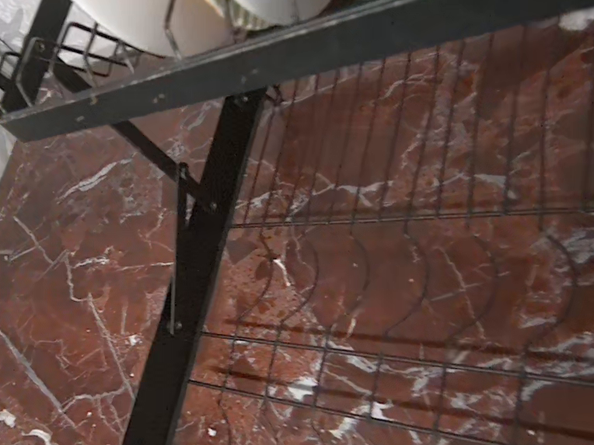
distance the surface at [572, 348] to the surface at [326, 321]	14cm
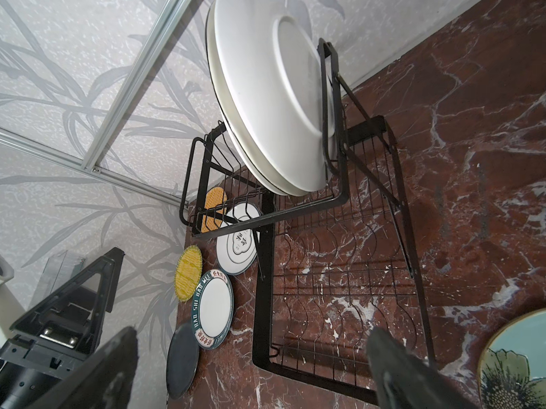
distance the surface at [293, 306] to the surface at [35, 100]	82cm
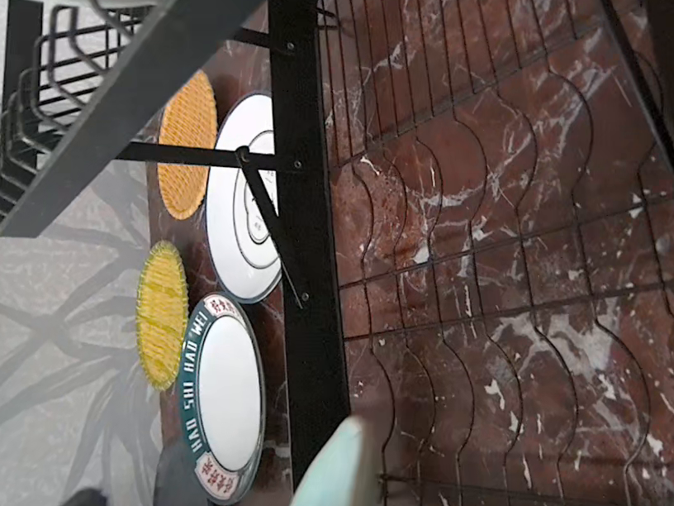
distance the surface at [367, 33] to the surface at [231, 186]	25cm
